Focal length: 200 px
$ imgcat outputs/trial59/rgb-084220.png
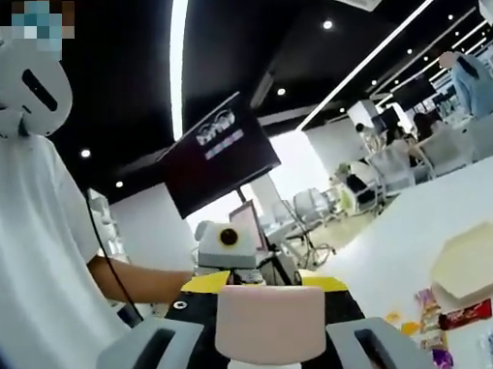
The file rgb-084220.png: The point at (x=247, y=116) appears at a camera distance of 0.8 m.
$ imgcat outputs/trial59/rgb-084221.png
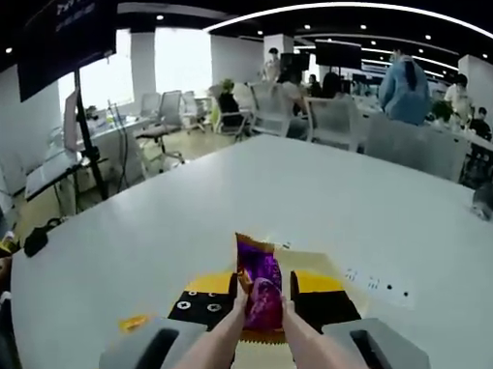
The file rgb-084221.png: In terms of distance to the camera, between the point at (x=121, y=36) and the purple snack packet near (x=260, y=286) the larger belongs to the point at (x=121, y=36).
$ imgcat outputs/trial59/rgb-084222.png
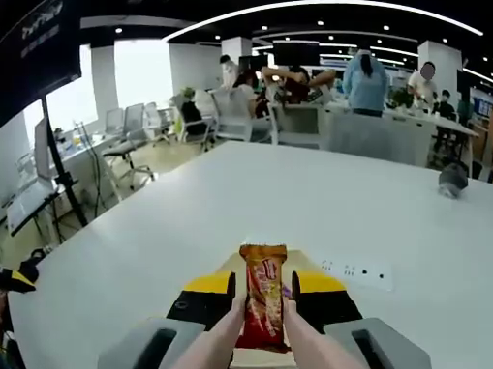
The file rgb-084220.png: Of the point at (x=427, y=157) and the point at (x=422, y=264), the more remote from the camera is the point at (x=427, y=157).
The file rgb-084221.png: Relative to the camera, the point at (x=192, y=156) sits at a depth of 2.9 m.
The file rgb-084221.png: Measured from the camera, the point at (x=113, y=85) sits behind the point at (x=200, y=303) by 3.2 m.
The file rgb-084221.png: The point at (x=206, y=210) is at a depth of 0.5 m.
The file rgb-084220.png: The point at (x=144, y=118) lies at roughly 2.7 m from the camera.
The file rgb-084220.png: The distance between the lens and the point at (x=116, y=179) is 3.5 m.
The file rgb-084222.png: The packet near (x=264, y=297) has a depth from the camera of 0.1 m.
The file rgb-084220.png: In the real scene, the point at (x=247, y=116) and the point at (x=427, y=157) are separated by 1.7 m, point to point.
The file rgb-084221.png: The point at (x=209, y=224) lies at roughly 0.4 m from the camera.
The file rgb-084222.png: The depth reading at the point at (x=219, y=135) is 2.1 m.
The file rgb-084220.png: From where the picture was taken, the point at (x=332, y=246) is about 2.8 m away.
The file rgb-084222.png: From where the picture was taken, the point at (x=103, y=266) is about 0.3 m away.
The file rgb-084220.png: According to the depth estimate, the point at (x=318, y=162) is 5.3 m from the camera.
